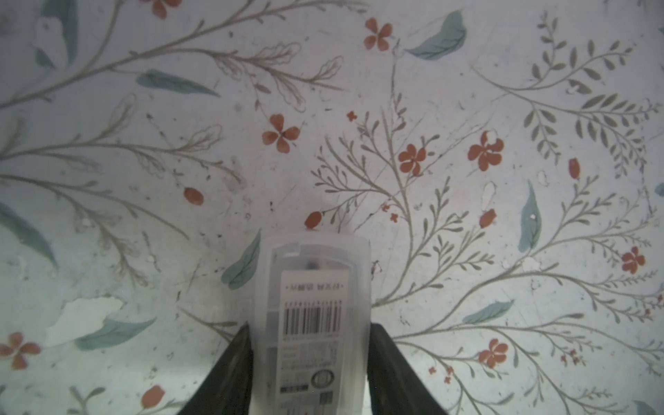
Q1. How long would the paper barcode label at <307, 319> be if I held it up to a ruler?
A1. I'd guess 0.8 inches.

